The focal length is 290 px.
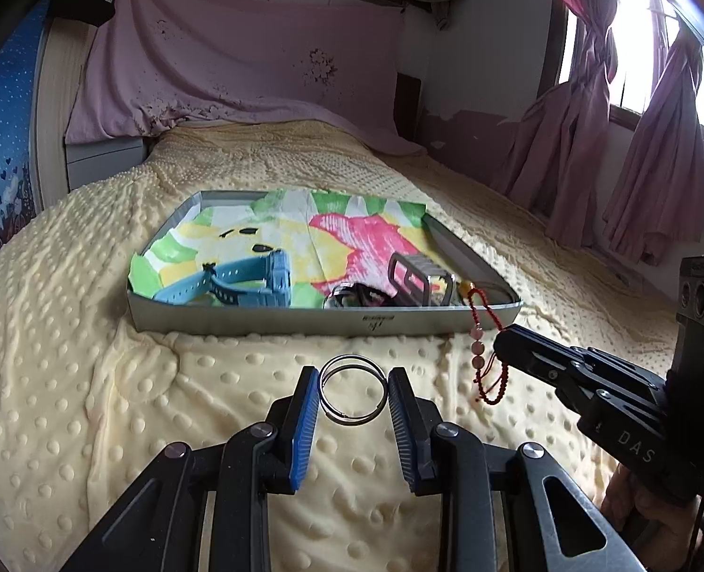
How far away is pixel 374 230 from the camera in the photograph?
40.4 centimetres

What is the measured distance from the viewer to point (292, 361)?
0.573 ft

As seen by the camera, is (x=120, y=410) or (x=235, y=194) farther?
(x=235, y=194)

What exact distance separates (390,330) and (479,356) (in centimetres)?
7.7

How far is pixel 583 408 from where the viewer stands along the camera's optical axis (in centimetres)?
8.3

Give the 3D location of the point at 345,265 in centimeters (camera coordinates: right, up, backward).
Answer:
(-0.7, 2.2, -31.0)

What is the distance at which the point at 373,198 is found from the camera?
16.72 inches

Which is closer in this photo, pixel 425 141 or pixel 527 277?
pixel 527 277

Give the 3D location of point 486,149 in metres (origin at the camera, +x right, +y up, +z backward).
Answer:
(0.642, 0.665, -1.185)

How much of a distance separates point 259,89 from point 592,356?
1537 mm

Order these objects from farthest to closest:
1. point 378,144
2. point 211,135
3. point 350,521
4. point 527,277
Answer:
point 378,144, point 211,135, point 527,277, point 350,521

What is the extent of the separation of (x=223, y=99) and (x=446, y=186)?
1.029 m

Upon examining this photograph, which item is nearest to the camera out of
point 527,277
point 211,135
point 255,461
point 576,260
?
point 255,461

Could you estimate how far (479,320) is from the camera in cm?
24.4

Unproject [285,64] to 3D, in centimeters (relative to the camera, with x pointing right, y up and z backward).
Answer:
(-34.8, 117.2, -117.6)

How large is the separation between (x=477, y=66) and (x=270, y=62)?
42.48 inches

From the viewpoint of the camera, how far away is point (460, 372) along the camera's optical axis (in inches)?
8.10

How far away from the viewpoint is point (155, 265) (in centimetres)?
21.3

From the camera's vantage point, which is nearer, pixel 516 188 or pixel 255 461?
pixel 255 461

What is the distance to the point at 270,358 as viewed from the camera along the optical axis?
0.561 ft

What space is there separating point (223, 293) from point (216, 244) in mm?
120

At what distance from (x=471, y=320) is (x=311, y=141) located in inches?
38.24

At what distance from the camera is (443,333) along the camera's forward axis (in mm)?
245
